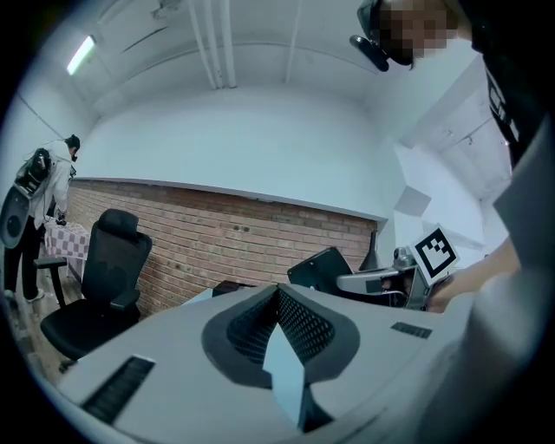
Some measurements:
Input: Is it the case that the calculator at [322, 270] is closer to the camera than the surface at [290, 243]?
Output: yes
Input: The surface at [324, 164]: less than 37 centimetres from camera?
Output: no
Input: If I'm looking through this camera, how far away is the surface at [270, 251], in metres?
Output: 0.858
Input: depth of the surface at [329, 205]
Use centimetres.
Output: 82.7
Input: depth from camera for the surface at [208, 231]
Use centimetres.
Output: 85.1
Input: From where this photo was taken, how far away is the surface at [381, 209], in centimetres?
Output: 86.8
